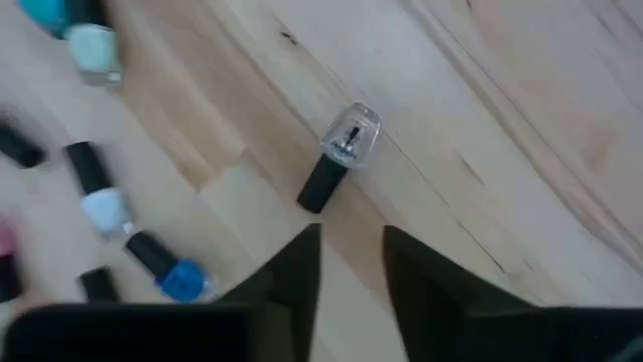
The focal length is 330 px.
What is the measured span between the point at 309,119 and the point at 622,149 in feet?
0.539

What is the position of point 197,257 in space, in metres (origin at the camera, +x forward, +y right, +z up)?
(0.211, -0.080, -0.049)

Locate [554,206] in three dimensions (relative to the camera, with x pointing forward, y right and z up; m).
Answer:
(0.175, 0.127, -0.013)

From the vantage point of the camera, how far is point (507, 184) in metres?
0.177

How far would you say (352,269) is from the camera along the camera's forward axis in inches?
7.79

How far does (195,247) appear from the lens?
210 mm

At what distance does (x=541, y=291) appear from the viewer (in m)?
0.182

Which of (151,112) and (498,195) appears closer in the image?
(498,195)

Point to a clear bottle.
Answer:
(342, 154)

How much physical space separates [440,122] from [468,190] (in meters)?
0.041

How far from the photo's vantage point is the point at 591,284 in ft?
0.582

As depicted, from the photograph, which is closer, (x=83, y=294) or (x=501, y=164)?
(x=501, y=164)

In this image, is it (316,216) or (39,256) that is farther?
(39,256)

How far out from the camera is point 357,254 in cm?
19.6

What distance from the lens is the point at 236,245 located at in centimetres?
20.6

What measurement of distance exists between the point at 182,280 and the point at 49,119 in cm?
13.8

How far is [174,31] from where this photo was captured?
0.629 ft

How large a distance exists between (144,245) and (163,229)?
0.048 ft
